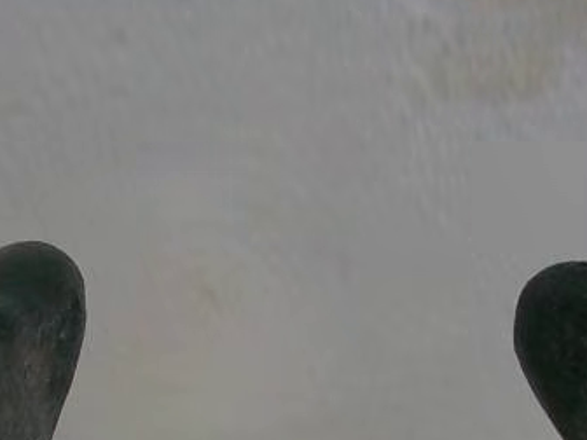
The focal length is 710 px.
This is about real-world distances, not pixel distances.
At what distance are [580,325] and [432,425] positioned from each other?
227 mm

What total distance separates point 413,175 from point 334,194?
0.03 m

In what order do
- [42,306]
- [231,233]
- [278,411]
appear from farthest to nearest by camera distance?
[278,411]
[231,233]
[42,306]

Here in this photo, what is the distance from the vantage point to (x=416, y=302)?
261 millimetres

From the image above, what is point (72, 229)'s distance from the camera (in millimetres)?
223

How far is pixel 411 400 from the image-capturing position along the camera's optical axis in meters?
0.29

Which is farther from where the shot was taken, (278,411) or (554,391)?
(278,411)

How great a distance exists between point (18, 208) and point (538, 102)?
161 millimetres

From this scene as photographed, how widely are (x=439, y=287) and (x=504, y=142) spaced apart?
0.197ft

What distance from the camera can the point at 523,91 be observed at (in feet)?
0.70

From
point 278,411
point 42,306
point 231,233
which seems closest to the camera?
point 42,306

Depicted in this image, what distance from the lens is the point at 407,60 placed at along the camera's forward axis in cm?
20.3

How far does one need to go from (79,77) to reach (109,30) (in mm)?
16

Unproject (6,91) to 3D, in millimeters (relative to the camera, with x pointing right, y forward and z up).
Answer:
(-80, 194, 36)

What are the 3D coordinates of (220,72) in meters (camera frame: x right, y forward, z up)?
(-0.020, 0.198, 0.041)

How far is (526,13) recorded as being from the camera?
199mm

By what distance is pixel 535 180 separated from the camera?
0.23 m

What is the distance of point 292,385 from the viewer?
27.9cm

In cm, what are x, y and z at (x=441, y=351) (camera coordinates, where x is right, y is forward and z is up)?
(5.7, 27.8, -5.1)

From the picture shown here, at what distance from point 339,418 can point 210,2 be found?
181 millimetres

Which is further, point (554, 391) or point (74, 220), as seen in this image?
point (74, 220)

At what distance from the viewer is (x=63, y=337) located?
92 mm

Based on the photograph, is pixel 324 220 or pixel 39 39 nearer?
pixel 39 39
